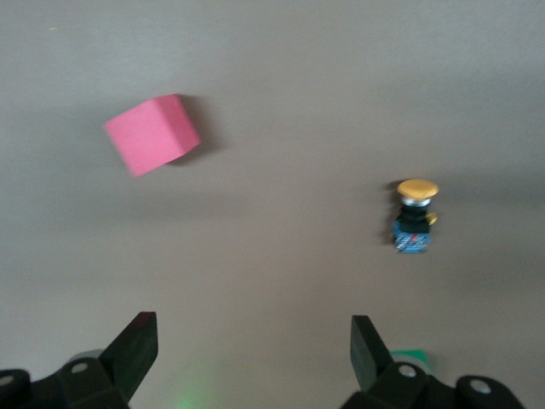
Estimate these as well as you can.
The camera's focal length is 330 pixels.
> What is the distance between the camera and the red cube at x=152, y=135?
31.6 centimetres
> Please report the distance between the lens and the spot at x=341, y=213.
39.4 centimetres
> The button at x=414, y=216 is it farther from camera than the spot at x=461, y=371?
no
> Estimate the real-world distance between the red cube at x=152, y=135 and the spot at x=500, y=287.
44.8 centimetres
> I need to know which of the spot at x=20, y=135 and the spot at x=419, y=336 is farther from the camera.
the spot at x=419, y=336
